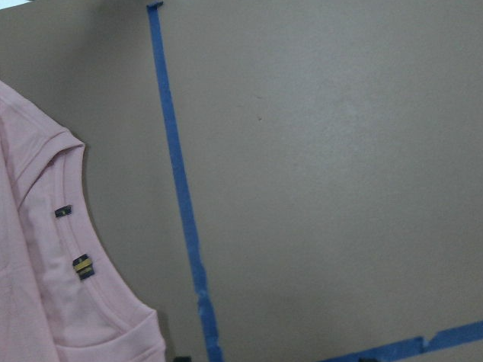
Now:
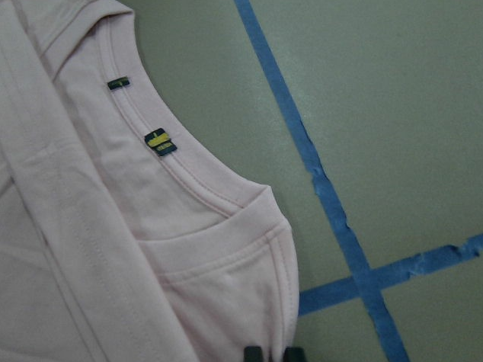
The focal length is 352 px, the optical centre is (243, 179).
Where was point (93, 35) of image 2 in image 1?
[52, 165]
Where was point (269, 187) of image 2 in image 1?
[155, 311]
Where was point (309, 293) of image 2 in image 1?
out of view
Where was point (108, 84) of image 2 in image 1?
[55, 212]
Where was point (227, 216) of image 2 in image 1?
[121, 333]
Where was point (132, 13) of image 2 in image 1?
[83, 145]
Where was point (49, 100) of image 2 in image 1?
[14, 225]
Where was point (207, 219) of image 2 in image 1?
[108, 333]
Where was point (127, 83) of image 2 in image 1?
[69, 211]
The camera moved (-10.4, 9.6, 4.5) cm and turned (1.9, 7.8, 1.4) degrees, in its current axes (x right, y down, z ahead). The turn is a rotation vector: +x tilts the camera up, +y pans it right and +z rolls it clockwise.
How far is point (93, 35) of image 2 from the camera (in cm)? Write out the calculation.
Same point in image 1: (52, 165)
Lens distortion: small
Without the rotation = (52, 165) rotated by (-1.9, -7.8, -1.4) degrees = (-15, 182)
Disparity in y = 182 - 35 = 147 px
Pixels from centre = 182 - 179 = 3 px
Depth = (focal length · move down - pixels from centre · move ahead) / disparity = (352 · 9.6 - 3 · 4.5) / 147 = (3379.2 - 13.5) / 147 = 3365.7 / 147 = 22.9 cm
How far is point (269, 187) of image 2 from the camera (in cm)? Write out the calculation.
Same point in image 1: (155, 311)
Lens distortion: small
Without the rotation = (155, 311) rotated by (-1.9, -7.8, -1.4) degrees = (104, 334)
Disparity in x = 104 - 269 = -165 px
Pixels from centre = 104 - 243 = -139 px
Depth = (focal length · move right - pixels from centre · move ahead) / disparity = (352 · (-10.4) - (-139) · 4.5) / (-165) = (-3660.8 - (-625.5)) / (-165) = -3035.3 / (-165) = 18.4 cm
